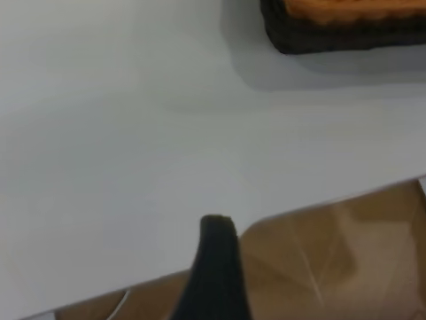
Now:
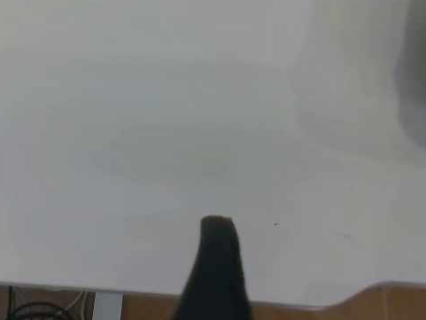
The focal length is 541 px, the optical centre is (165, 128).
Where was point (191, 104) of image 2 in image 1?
[41, 112]
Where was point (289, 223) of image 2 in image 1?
[164, 198]
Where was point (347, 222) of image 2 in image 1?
[214, 179]
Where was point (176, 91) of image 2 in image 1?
[22, 104]
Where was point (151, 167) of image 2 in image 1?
[20, 188]
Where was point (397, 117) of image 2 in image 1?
[232, 69]
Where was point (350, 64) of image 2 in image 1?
[179, 30]
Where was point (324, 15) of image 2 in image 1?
out of view
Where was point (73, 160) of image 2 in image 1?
out of view
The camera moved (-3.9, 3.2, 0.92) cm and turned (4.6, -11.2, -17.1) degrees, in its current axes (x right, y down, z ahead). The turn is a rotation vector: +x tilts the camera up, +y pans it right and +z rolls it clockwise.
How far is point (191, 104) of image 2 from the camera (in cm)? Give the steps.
Match in image 1: (41, 112)
Lens distortion: small
With the camera's turn undone = (41, 112) rotated by (-4.6, 11.2, 17.1) degrees = (151, 135)
Disparity in x = 151 - 191 = -40 px
Pixels from centre = 151 - 165 = -14 px
Depth = (focal length * move right - pixels from centre * move ahead) / disparity = (541 * (-3.9) - (-14) * 0.92) / (-40) = (-2109.9 - (-12.88)) / (-40) = -2097.02 / (-40) = 52.4 cm
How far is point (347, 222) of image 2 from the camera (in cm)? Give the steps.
Match in image 1: (214, 179)
Lens distortion: small
With the camera's turn undone = (214, 179) rotated by (-4.6, 11.2, 17.1) degrees = (299, 254)
Disparity in x = 299 - 347 = -48 px
Pixels from centre = 299 - 165 = 134 px
Depth = (focal length * move right - pixels from centre * move ahead) / disparity = (541 * (-3.9) - 134 * 0.92) / (-48) = (-2109.9 - 123.28) / (-48) = -2233.18 / (-48) = 46.5 cm
